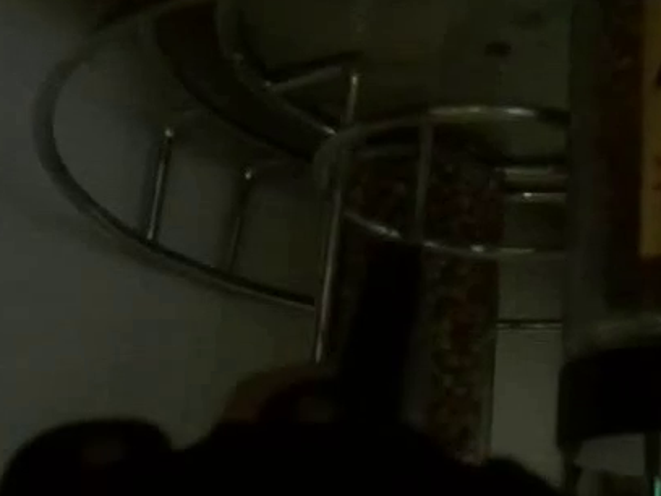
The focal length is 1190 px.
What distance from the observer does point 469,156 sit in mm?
283

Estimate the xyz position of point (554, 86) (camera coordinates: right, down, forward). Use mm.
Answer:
(49, -35, 257)

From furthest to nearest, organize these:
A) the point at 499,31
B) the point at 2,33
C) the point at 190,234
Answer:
the point at 190,234 → the point at 2,33 → the point at 499,31

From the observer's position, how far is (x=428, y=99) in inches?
10.63

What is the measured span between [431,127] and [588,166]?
0.313 ft

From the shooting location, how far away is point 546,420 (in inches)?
14.51

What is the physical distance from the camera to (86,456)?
0.364 feet

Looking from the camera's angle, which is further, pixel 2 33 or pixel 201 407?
pixel 201 407

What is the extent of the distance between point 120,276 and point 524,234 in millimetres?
98

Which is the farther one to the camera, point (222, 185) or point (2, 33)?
point (222, 185)

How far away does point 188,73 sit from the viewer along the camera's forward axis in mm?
269

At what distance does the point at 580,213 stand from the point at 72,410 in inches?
5.80

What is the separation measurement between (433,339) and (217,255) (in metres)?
0.069

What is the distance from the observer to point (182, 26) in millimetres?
250

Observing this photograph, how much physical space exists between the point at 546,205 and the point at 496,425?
0.291 feet

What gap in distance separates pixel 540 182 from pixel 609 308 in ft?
0.399

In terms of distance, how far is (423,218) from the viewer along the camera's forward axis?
276 millimetres

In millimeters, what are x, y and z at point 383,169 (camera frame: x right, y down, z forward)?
(13, -19, 285)

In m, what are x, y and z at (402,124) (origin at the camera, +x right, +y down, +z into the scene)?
(0.017, -0.028, 0.273)

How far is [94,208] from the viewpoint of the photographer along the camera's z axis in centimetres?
27.7

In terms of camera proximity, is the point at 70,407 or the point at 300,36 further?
the point at 70,407

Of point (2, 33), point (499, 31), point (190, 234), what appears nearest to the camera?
point (499, 31)

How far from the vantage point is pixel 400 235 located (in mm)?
274
